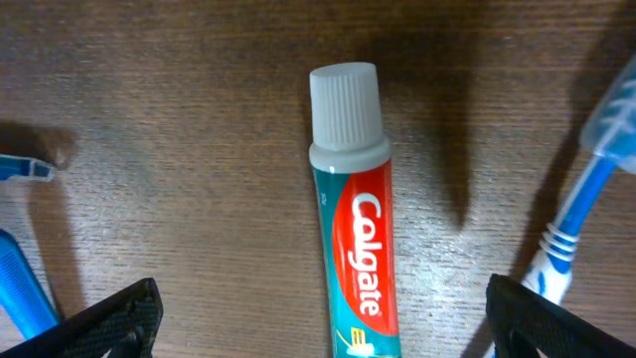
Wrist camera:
[request] The blue toothbrush @ x=608, y=137 - right of the hand or not? Yes or no?
[reply] Yes
[request] Along the gripper's pointing direction, how far is the fingertip plane from the blue toothbrush @ x=608, y=137?
[reply] 7mm
[request] Is it an upward or downward move in the gripper's image to point at the blue toothbrush @ x=608, y=137?
[reply] Up
